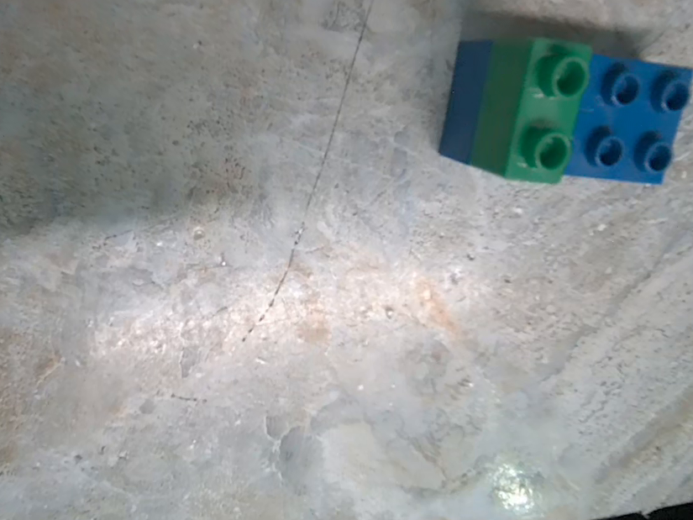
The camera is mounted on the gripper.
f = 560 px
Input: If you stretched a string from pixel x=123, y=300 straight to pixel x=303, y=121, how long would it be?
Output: 7.3 cm
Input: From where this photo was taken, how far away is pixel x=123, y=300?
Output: 16.3 cm
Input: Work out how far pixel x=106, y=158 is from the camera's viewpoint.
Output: 15.0 cm
